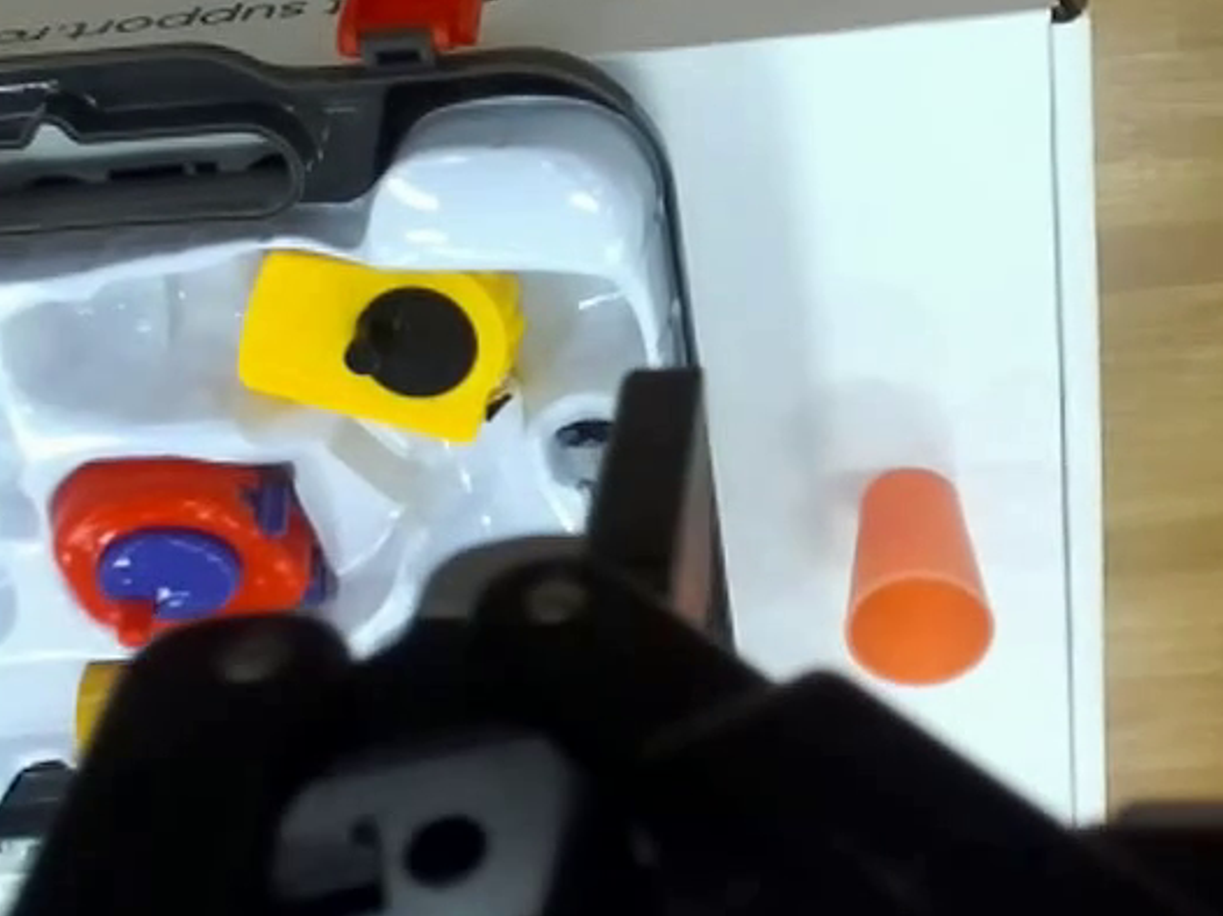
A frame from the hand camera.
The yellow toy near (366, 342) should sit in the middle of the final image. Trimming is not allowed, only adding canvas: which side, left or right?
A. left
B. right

A. left

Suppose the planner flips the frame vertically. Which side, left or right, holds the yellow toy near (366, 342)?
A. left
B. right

A. left

